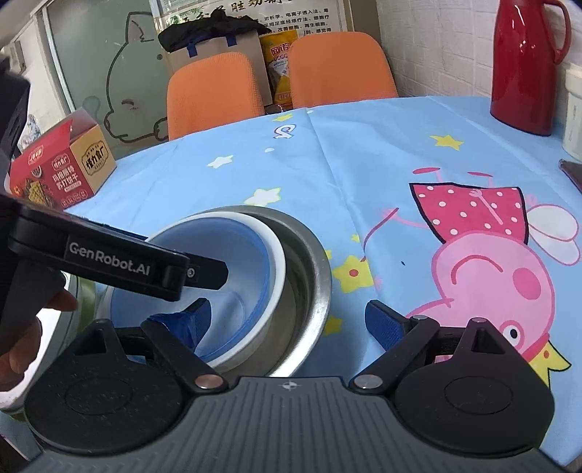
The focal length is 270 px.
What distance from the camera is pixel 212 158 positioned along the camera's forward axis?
0.386 meters

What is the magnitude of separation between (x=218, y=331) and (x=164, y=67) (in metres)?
1.541

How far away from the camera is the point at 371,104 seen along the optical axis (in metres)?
0.453

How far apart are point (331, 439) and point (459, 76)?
89.7cm

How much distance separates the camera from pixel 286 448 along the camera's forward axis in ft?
0.122

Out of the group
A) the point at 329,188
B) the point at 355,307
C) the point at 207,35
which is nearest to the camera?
the point at 355,307

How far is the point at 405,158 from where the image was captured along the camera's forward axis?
0.288 metres

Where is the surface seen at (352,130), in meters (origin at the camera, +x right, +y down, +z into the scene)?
(0.089, -0.154, 0.367)

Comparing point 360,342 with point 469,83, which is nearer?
point 360,342

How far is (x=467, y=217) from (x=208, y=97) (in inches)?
35.46

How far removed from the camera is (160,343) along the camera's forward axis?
7.0 cm

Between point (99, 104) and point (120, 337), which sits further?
point (99, 104)

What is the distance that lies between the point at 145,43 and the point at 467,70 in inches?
59.22

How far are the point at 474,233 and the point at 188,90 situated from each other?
0.973 m

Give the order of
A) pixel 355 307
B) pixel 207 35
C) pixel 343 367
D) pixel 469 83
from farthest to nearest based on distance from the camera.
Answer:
pixel 207 35
pixel 469 83
pixel 355 307
pixel 343 367

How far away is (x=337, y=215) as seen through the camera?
0.234m

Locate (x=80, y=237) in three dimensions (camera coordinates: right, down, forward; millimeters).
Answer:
(-75, 0, 76)

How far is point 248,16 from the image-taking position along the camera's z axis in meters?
0.993

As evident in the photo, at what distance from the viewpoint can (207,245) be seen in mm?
185

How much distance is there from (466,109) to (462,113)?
38mm

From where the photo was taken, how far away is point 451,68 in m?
0.614

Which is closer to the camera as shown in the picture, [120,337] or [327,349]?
[120,337]

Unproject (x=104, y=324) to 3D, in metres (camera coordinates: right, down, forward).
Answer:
(-0.063, 0.030, 0.073)
